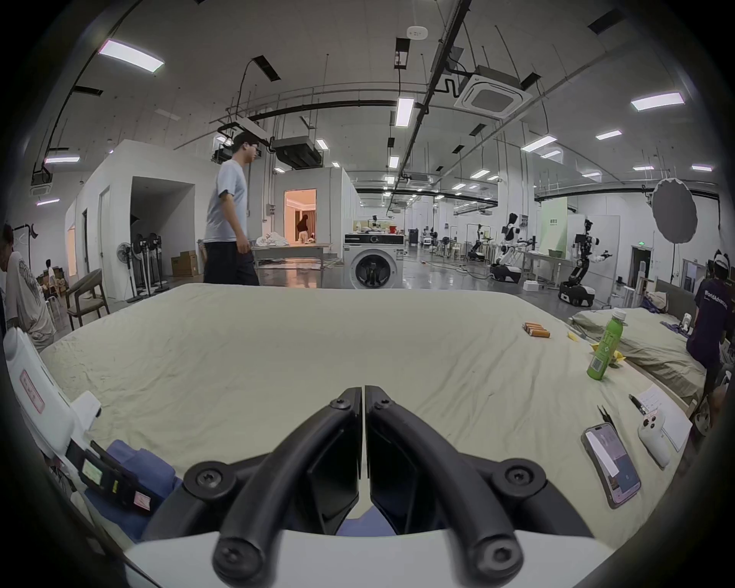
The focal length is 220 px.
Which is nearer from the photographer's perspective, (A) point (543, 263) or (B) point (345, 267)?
(B) point (345, 267)

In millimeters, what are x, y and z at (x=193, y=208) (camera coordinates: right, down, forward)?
(-4307, -2119, 3966)

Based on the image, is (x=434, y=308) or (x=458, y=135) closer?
(x=434, y=308)

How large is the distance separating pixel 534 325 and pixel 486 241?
808.6 cm

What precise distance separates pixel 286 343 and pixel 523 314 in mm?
877

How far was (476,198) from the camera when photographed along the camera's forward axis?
23.382 feet

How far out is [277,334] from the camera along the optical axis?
1.851ft

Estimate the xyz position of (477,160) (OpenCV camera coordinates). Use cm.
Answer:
(445.2, -543.4, 698.3)

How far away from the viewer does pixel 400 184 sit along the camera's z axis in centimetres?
764.0

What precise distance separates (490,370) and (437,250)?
25.390 ft

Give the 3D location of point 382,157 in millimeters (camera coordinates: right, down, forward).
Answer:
(627, -5808, 8073)

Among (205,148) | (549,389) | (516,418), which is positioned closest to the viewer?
(516,418)

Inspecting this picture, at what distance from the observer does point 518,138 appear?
4.76 metres

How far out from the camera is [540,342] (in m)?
0.51

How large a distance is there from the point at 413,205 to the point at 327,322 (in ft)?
26.02

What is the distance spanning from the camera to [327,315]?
715mm

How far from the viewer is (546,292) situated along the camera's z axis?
3.44m

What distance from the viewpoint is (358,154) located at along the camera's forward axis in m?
8.11

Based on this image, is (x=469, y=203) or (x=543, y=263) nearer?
(x=543, y=263)

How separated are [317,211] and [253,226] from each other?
2.10 metres

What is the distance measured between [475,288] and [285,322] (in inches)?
147.55

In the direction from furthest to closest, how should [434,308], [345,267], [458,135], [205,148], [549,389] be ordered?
[458,135]
[205,148]
[345,267]
[434,308]
[549,389]

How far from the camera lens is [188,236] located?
4152 mm
